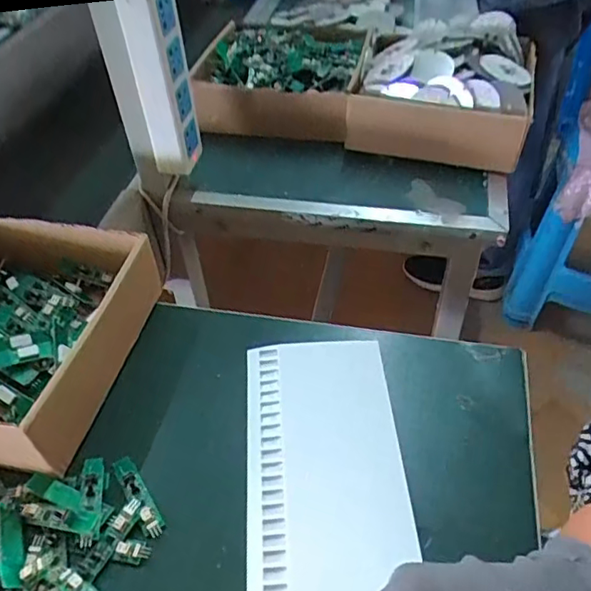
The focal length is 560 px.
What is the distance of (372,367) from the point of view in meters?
0.45

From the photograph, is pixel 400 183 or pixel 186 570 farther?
pixel 400 183

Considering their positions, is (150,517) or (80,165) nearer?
(150,517)

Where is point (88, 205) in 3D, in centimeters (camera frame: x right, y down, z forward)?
(-29.7, -13.0, 80.4)

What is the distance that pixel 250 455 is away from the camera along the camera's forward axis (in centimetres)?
40.5

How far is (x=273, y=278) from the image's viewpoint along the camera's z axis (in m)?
0.71

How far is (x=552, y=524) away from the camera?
119.9 cm

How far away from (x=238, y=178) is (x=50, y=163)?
0.30m

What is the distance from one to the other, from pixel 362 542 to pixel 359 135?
0.45m

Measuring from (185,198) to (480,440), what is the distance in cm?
39.5

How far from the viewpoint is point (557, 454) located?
1.24 meters

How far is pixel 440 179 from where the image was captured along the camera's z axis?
2.045ft

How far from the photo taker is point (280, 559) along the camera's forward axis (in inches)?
13.84

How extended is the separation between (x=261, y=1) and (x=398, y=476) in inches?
38.49

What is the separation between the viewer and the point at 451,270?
64.0cm

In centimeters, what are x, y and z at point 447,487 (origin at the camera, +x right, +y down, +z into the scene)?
(10.5, 13.3, 38.6)

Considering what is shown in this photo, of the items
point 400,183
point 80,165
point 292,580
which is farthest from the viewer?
point 80,165

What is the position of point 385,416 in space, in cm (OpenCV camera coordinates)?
(6.7, 9.1, 42.0)

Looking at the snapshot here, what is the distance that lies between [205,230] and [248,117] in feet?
0.49

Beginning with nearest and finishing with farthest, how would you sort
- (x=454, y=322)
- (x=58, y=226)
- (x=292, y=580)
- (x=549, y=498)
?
(x=292, y=580) < (x=58, y=226) < (x=454, y=322) < (x=549, y=498)

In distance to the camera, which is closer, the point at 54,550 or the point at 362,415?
the point at 54,550

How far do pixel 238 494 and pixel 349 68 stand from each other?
20.57 inches

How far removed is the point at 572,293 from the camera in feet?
4.17
